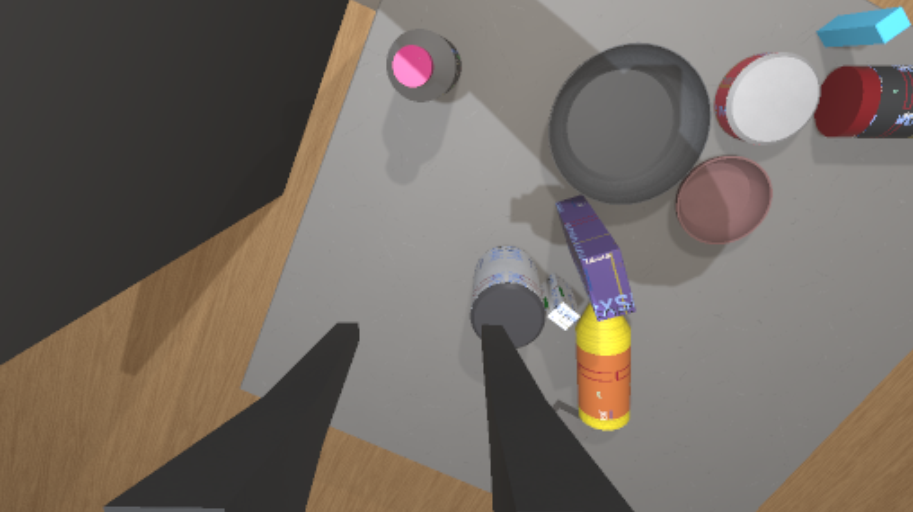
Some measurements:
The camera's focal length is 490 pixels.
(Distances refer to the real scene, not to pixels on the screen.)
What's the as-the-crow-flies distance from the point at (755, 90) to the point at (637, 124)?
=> 10.7 cm
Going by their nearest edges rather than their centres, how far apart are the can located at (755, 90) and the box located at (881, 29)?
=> 2.9 cm
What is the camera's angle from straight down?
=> 22°
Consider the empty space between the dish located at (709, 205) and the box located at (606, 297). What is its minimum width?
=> 8.4 cm
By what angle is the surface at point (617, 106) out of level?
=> 0°
